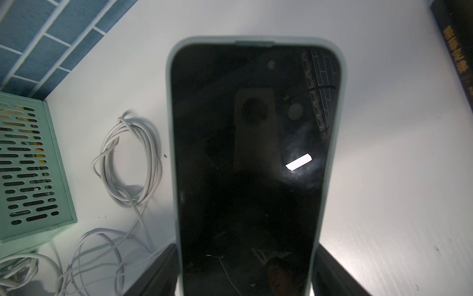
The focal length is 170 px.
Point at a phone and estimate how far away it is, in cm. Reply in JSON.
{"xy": [279, 116], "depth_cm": 6.8}
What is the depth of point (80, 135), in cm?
32.1
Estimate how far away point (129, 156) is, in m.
0.277
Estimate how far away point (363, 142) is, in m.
0.165
